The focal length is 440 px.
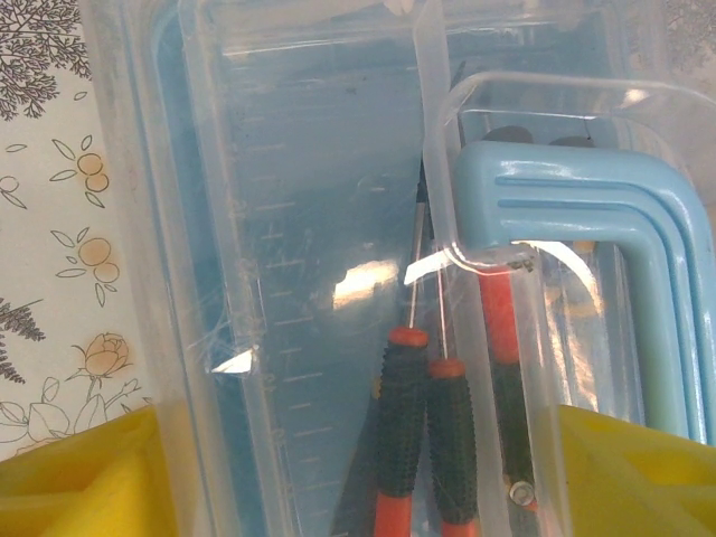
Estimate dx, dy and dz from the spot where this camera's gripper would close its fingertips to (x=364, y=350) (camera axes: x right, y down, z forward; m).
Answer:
(-0.001, 0.004, 0.111)

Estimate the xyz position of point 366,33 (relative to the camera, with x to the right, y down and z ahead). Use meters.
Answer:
(0.002, -0.113, 0.206)

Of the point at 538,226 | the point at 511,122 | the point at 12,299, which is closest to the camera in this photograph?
the point at 538,226

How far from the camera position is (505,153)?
0.085 meters

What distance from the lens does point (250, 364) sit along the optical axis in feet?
0.654

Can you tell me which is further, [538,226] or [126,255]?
[126,255]

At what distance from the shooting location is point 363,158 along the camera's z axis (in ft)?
0.673

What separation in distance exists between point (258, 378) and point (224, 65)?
142 millimetres

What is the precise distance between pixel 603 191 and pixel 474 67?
157 mm

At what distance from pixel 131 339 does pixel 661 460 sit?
0.191 meters

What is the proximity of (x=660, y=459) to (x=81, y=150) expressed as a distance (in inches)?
8.52

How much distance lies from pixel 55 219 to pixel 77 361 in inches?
2.39

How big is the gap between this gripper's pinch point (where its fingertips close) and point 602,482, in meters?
0.044

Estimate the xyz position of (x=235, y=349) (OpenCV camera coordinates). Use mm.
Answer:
(-57, 37, 198)

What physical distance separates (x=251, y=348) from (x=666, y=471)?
0.166 m

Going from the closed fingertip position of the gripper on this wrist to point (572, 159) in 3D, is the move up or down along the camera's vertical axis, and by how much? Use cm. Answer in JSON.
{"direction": "up", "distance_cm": 5.6}

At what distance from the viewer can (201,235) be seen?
19.4 cm

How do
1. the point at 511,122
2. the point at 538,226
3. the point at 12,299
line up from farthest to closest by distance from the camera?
1. the point at 511,122
2. the point at 12,299
3. the point at 538,226

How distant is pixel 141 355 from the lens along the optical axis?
19.0 centimetres

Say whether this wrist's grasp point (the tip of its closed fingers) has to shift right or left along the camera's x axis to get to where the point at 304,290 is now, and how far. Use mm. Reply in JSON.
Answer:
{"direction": "left", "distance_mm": 28}

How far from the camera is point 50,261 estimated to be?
18.1 cm

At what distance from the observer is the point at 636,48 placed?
0.245 m

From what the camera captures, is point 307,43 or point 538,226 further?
point 307,43

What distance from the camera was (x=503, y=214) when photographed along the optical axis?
0.085 meters

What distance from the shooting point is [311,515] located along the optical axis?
0.655ft

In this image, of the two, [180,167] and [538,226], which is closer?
[538,226]

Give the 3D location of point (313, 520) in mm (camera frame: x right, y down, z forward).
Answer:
(-22, 116, 199)
